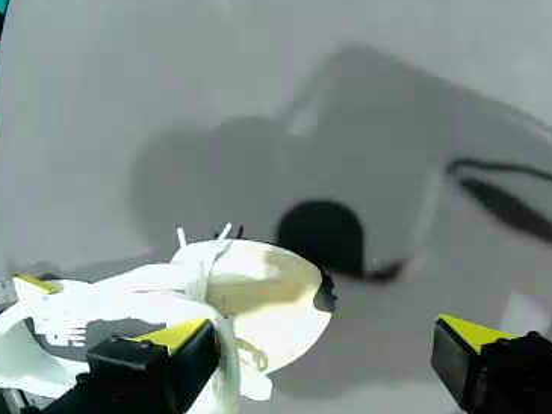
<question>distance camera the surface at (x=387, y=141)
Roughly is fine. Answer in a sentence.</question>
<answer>The depth is 24 cm.</answer>
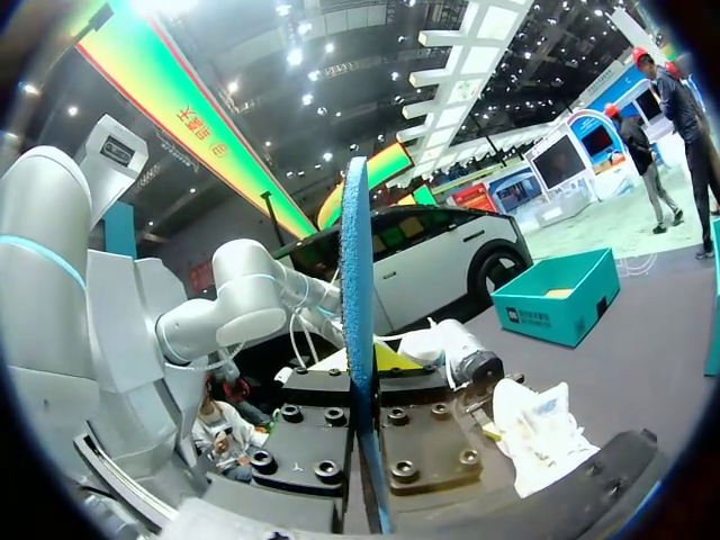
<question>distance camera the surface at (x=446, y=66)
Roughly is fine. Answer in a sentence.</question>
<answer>The depth is 468 cm.</answer>
